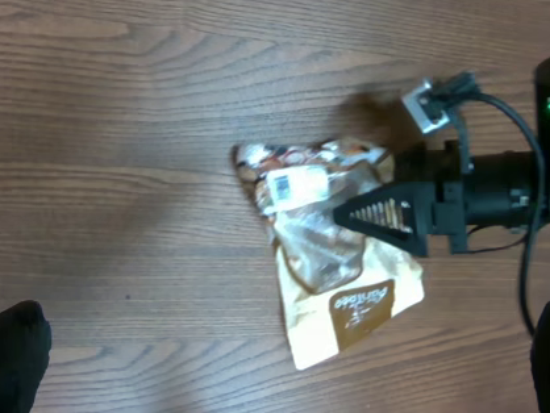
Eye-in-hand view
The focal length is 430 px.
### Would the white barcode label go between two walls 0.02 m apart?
nope

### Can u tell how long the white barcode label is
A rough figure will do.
0.05 m

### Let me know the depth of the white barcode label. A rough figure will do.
0.39 m

